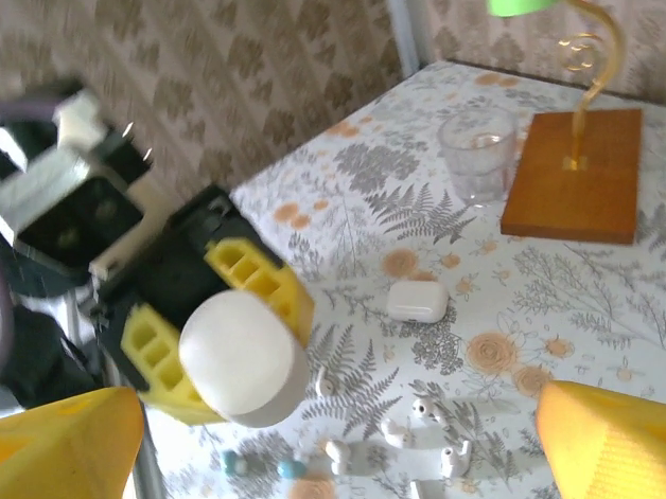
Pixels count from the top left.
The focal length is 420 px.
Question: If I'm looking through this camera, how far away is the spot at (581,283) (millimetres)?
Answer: Around 380 mm

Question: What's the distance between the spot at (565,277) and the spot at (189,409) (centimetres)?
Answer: Around 36.0 cm

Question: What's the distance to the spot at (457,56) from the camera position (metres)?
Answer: Around 0.779 m

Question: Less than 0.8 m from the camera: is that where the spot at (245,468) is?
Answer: Yes

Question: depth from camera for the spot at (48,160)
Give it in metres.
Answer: Around 0.158 m

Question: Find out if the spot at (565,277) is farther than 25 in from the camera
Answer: No

